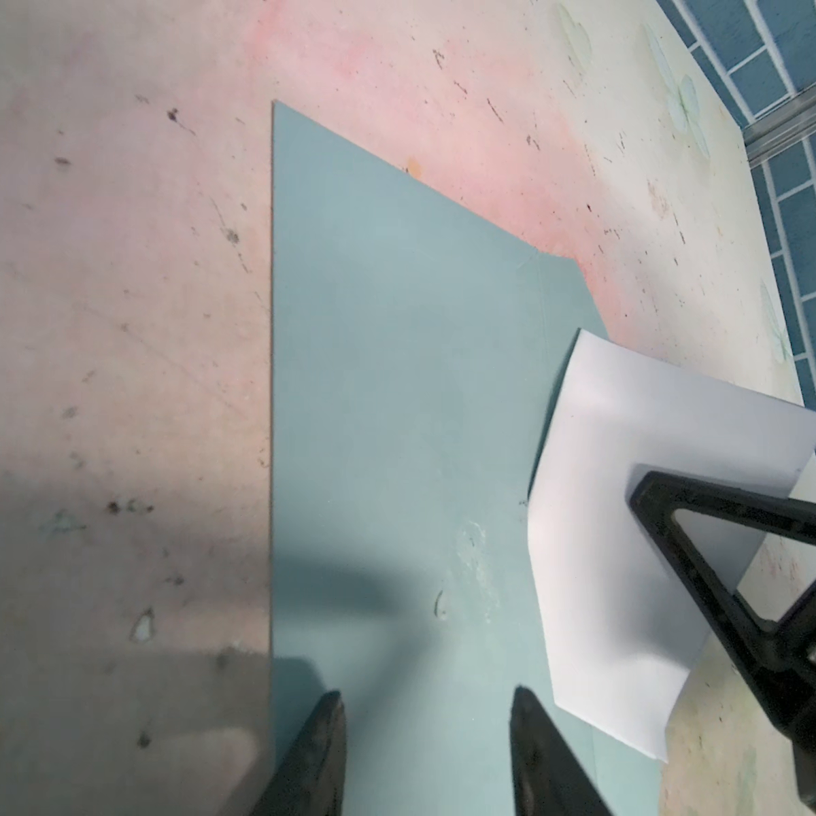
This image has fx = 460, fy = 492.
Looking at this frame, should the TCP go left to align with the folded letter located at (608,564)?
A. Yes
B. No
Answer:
B
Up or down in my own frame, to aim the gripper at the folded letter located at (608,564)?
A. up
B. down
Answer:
B
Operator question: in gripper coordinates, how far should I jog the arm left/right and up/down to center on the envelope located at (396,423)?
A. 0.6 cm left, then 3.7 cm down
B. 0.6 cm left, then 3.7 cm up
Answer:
B
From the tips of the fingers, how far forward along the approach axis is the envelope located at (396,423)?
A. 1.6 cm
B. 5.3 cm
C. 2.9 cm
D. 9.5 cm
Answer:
B
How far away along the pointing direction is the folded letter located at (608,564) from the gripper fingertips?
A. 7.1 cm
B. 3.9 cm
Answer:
A
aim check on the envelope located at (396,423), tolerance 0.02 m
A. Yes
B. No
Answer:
B
